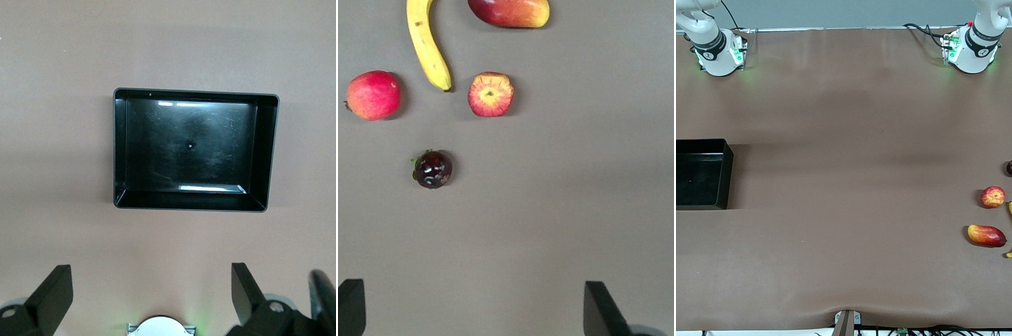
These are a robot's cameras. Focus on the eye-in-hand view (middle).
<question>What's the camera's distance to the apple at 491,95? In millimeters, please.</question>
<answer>Approx. 536 mm.</answer>
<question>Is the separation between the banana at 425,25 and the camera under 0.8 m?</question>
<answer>Yes.</answer>
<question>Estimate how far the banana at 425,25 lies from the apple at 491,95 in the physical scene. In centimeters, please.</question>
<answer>Approx. 14.6 cm.</answer>
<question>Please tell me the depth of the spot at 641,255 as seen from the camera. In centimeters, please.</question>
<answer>Approx. 65.4 cm.</answer>
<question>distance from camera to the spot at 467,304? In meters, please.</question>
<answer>Approx. 0.689 m.</answer>
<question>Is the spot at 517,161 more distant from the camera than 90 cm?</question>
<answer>No.</answer>
